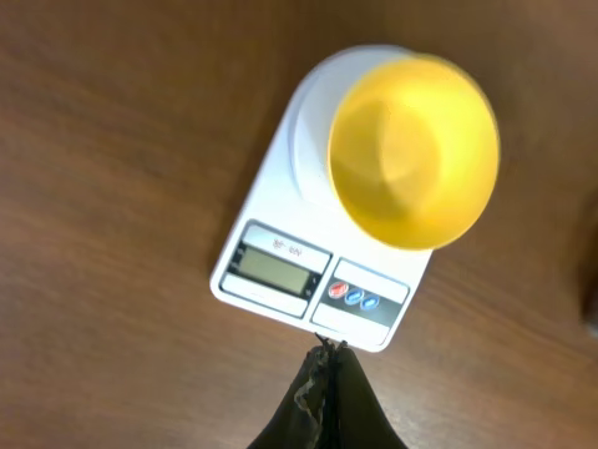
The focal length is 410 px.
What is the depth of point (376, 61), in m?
0.28
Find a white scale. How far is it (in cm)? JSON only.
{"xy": [304, 270], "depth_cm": 30.0}
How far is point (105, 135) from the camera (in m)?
0.27
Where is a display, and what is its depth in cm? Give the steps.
Pixel: (262, 267)
Edges: (242, 259), (304, 284)
Size in pixels = √((304 − 242)² + (284 − 259)²) = 67 px
True size ≈ 4.9 cm
Distance from the camera = focal length × true size ÷ size in pixels = 410 × 4.9 ÷ 67 = 30.0 cm
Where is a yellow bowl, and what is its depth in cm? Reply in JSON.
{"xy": [415, 139], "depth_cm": 29.4}
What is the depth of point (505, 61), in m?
0.36
